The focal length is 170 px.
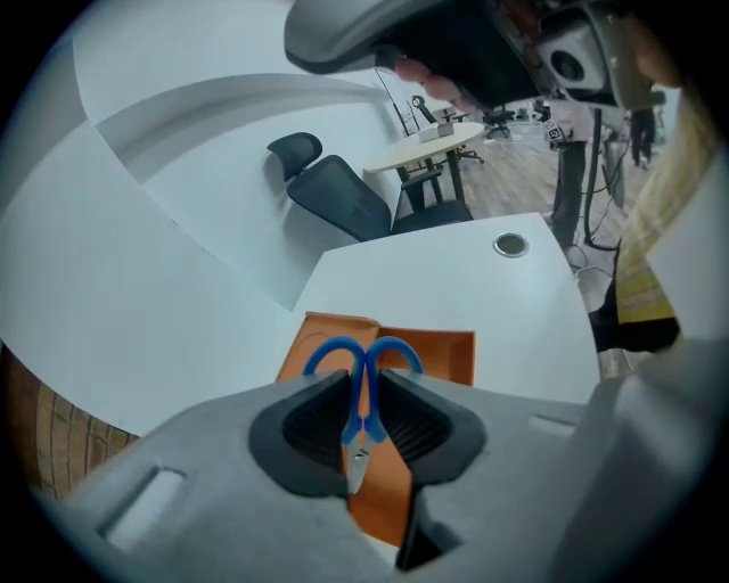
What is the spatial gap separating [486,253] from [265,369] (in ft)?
1.84

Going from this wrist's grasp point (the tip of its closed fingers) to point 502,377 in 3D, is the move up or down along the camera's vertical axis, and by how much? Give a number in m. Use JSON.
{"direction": "down", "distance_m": 0.056}

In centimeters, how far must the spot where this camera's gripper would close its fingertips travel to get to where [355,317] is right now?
12.0

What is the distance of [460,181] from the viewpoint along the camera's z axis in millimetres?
1135

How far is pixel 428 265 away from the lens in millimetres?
321

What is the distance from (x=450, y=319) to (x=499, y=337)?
0.244 ft

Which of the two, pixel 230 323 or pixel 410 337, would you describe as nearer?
pixel 410 337

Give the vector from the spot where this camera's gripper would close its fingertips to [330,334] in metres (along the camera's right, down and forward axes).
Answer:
(-0.060, 0.014, 0.133)

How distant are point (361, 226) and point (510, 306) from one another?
0.70 meters

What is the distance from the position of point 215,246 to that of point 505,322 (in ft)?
2.39

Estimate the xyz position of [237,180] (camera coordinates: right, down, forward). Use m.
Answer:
(-0.470, -0.393, 0.478)

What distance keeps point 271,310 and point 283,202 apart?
1.641 ft

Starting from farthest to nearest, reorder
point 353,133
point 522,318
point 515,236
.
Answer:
1. point 353,133
2. point 515,236
3. point 522,318

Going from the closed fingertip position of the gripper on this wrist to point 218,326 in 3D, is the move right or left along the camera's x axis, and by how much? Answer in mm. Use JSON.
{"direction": "left", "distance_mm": 327}

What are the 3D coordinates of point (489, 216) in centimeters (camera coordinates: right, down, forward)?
(109.5, -63.6, 128.0)

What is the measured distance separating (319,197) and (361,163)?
895 mm

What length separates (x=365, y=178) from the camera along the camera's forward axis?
126.3 centimetres

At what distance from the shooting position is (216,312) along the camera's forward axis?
29.9cm

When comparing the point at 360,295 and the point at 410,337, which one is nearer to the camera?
the point at 410,337

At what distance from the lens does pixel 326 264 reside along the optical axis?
1.676 ft

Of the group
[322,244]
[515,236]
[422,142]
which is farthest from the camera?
[422,142]

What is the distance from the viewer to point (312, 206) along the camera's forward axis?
0.61m

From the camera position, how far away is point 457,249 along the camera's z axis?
1.009ft

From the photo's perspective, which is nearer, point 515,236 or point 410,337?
point 410,337

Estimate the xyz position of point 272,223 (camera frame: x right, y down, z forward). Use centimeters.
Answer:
(-37.5, -25.7, 61.4)

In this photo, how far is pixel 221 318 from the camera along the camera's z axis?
30.6 centimetres

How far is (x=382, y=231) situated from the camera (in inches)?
34.63
